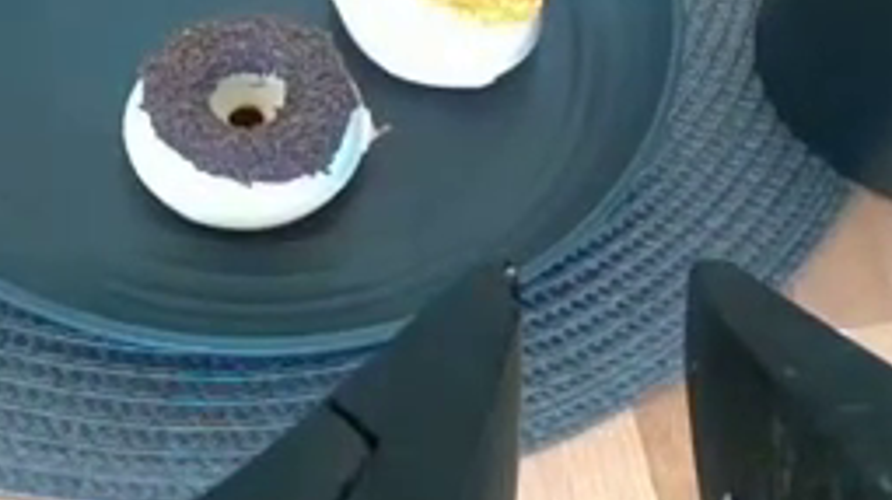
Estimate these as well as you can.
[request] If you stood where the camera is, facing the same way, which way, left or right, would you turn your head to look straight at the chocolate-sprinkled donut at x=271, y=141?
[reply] Left
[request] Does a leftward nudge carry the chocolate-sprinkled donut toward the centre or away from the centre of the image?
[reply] Away from the centre
